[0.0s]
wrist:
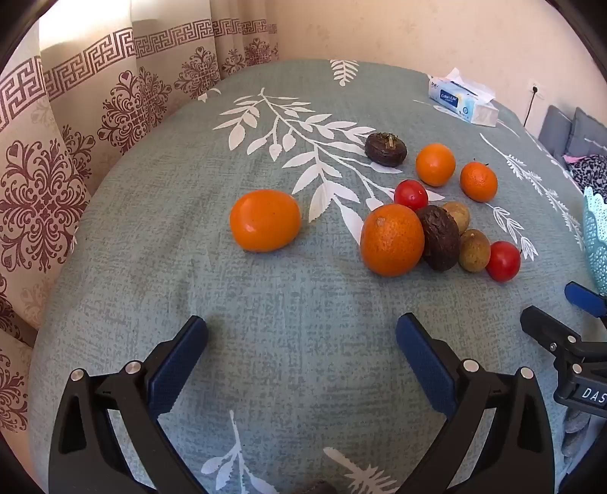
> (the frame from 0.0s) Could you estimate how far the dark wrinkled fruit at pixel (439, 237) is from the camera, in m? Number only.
0.109
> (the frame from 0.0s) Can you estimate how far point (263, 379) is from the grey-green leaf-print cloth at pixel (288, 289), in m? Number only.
0.049
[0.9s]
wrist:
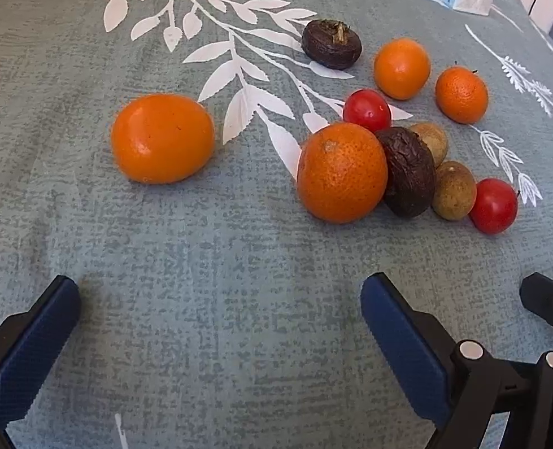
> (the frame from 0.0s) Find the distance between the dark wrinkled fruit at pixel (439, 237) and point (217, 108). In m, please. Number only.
0.319
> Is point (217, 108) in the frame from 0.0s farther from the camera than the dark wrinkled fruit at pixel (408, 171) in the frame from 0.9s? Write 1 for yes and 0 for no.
1
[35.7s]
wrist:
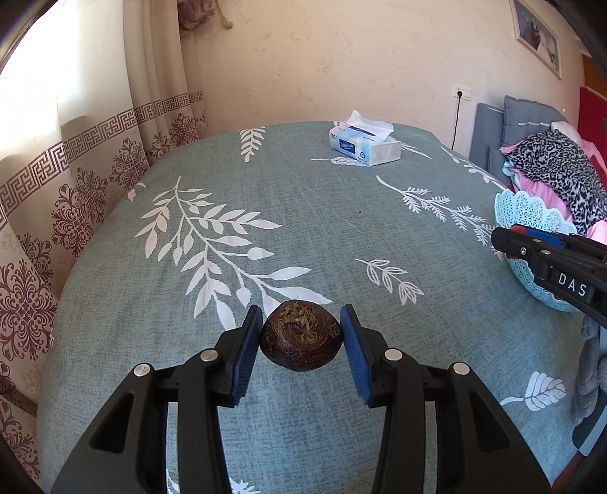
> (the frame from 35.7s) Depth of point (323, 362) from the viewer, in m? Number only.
0.102
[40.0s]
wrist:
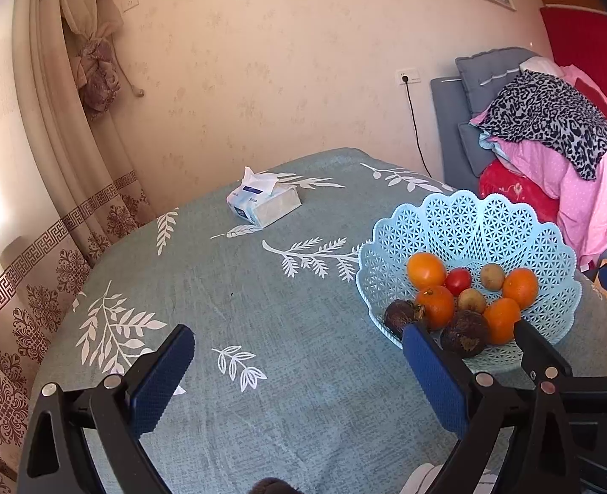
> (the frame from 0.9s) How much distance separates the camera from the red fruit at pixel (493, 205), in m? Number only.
0.148
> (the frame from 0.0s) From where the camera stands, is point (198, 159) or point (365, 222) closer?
point (365, 222)
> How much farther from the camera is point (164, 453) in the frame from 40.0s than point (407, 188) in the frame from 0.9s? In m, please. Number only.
0.022
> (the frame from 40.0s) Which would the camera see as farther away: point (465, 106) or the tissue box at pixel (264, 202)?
point (465, 106)
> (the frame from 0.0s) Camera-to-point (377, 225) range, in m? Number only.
0.111
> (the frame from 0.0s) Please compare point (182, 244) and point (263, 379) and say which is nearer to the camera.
point (263, 379)
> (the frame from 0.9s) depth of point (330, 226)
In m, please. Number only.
0.144
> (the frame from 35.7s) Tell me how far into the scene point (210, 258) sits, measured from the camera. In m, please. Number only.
0.247
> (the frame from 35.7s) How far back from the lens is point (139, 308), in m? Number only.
0.194
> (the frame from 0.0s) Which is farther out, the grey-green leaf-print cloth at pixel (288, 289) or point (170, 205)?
point (170, 205)
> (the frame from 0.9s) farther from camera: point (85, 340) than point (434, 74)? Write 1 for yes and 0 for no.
0
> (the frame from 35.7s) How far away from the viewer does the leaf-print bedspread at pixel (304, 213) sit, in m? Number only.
0.302
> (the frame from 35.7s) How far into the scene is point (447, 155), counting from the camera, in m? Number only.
0.451
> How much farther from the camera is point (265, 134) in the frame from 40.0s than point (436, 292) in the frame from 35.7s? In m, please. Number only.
0.959
